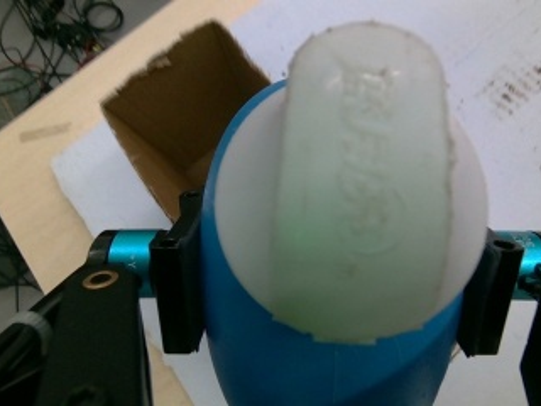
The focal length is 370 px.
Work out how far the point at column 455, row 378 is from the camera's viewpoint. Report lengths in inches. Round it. About 13 inches
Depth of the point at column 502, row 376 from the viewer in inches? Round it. About 13 inches
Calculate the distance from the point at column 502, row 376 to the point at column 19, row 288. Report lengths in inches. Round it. About 51 inches
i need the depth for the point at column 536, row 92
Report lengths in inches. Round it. About 14 inches
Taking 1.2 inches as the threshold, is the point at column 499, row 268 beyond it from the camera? Yes
